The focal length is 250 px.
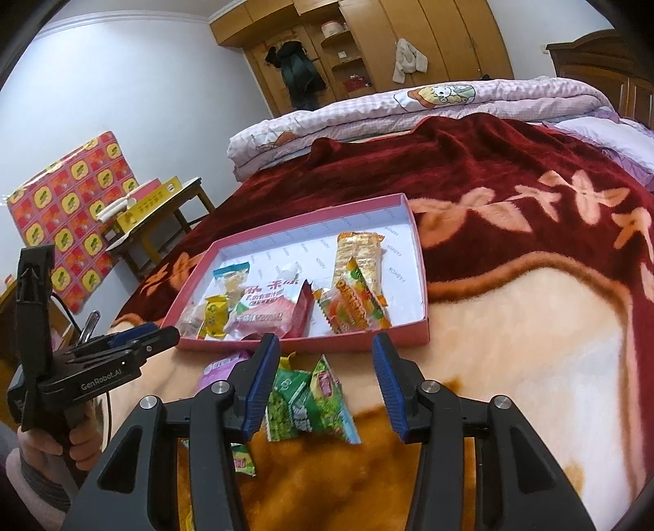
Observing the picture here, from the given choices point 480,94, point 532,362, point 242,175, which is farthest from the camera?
point 242,175

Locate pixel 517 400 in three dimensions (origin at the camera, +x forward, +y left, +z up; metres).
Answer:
(0.109, -0.118, -0.079)

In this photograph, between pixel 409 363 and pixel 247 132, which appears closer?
pixel 409 363

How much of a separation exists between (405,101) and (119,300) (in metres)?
1.720

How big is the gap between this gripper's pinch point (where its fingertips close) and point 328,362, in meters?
0.065

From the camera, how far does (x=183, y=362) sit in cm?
23.8

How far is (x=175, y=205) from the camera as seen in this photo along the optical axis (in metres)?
1.169

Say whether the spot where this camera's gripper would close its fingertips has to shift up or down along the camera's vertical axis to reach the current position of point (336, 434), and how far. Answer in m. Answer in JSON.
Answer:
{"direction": "down", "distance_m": 0.058}

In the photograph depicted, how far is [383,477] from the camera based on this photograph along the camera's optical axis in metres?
0.110

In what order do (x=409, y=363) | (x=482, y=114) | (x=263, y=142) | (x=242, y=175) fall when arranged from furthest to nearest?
(x=242, y=175) > (x=263, y=142) > (x=482, y=114) > (x=409, y=363)

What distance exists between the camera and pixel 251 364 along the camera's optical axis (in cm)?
9.1

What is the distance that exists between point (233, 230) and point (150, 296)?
0.207 m

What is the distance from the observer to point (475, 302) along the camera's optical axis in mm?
174

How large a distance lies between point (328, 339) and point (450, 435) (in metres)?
0.117

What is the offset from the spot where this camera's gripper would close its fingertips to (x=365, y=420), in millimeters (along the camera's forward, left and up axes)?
(13, -23, -59)

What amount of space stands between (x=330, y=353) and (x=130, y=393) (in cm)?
28.6

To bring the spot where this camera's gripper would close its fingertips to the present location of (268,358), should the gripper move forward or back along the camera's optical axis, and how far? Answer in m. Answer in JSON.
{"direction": "back", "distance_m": 0.030}

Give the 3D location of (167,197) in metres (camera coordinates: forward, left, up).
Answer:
(1.165, 0.914, 0.433)

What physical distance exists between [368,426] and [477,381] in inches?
3.03

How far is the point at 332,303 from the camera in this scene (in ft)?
0.609

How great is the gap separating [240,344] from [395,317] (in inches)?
5.03

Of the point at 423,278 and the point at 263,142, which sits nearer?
the point at 423,278

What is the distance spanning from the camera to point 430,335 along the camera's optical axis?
6.72 inches

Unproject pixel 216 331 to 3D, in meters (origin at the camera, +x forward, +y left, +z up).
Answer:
(0.246, 0.121, -0.061)

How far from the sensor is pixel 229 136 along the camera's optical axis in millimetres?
2118

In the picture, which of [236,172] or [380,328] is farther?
[236,172]

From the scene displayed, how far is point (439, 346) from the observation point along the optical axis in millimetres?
162
